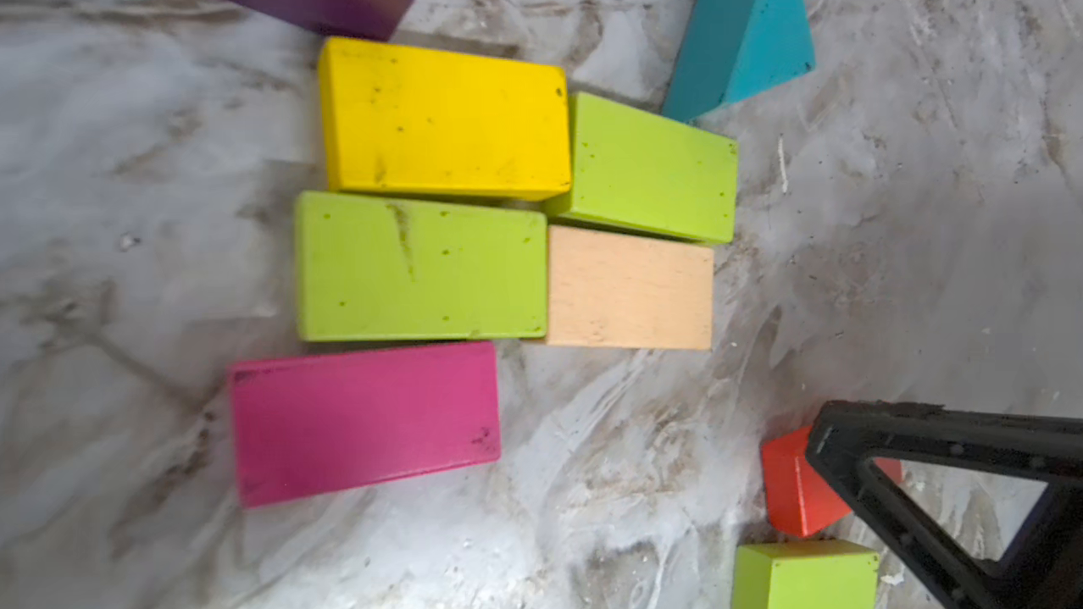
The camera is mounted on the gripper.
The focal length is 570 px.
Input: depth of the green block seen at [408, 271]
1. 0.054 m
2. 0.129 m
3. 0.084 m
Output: 2
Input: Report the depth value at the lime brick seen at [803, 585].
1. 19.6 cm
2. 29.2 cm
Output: 1
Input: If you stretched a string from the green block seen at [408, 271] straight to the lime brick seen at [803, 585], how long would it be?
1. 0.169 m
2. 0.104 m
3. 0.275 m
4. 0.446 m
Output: 1
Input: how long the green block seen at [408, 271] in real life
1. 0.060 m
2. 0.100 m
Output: 1
